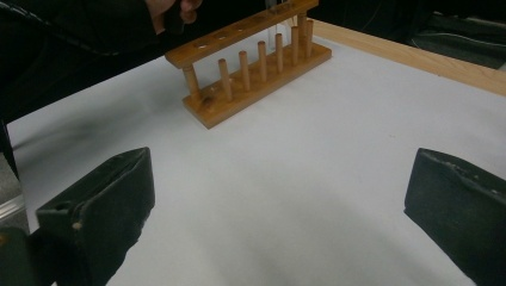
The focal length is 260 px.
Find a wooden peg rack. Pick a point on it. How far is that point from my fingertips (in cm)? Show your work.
Where the fingertips would meet: pixel (273, 157), depth ~ 11.2 cm
Wooden peg rack: pixel (215, 101), depth ~ 35.1 cm
Ahead = object depth - fingertip depth = 35.1 - 11.2 = 23.9 cm
Right of the fingertips ~ -5.9 cm
Down from the fingertips ~ -6.1 cm
Straight-line distance = sqrt(ahead**2 + right**2 + down**2) = sqrt(23.9**2 + (-5.9)**2 + (-6.1)**2) = 25.4 cm
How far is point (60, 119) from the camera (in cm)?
38.9
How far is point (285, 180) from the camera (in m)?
0.268
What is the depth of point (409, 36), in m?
1.509
